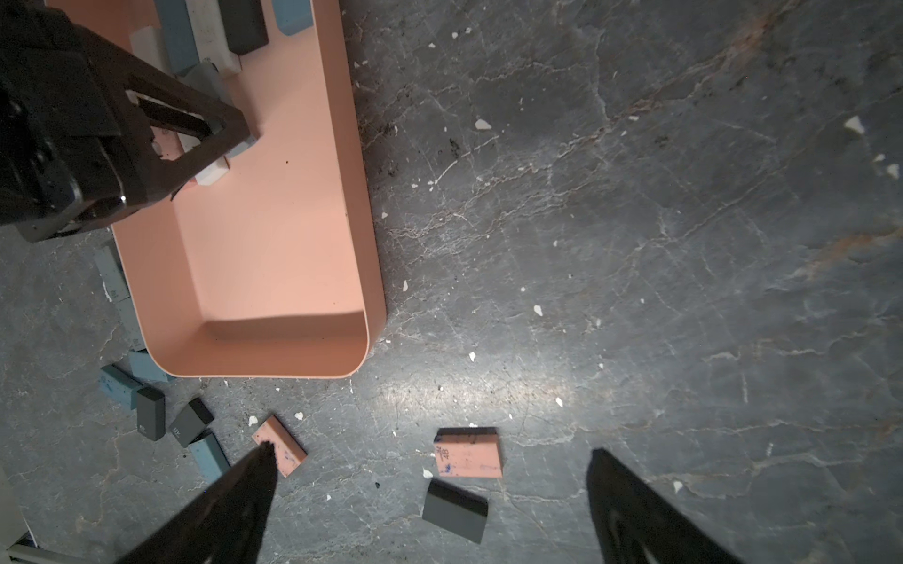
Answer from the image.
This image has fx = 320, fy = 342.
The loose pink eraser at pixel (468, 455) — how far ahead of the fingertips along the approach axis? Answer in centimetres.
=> Approx. 8 centimetres.
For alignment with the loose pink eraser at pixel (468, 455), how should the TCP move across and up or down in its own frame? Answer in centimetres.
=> Right 2 centimetres / down 11 centimetres.
